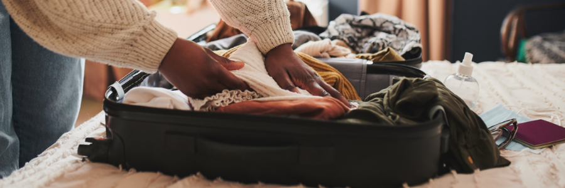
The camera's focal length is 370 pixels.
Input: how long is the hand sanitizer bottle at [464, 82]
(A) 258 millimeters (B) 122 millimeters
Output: (B) 122 millimeters
